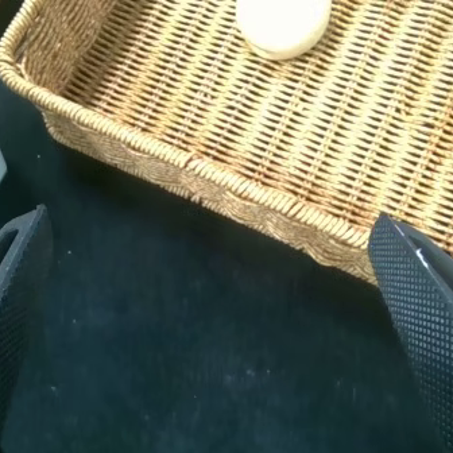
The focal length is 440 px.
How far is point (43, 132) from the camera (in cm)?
30.9
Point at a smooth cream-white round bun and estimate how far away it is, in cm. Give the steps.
Position in the image: (281, 24)
Edge pixels: (240, 30), (325, 30)
Apparent span = 325 - 240 = 85 px
Real span ~ 5.2 cm
Depth = focal length * real span / apparent span = 440 * 5.2 / 85 = 26.9 cm
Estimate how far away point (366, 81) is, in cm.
27.6
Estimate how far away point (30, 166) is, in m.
0.305
